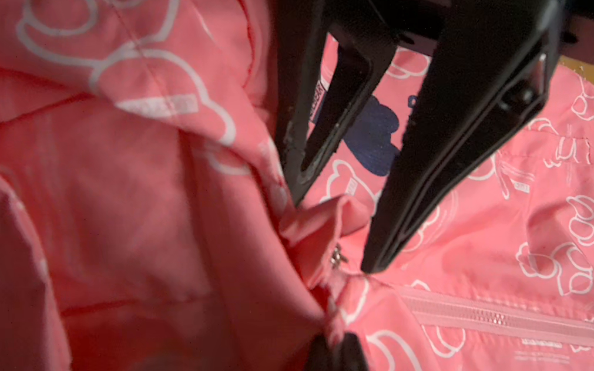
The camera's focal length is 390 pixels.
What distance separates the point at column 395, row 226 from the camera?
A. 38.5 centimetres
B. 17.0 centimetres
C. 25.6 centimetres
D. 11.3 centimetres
D
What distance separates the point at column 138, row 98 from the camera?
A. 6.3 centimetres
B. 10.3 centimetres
B
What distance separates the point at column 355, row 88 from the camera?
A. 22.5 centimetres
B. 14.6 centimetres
B
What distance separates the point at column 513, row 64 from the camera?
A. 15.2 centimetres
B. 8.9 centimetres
B
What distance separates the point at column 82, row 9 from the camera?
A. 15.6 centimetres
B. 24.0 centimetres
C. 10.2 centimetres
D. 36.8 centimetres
C
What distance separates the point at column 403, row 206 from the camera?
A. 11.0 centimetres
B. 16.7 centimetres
A
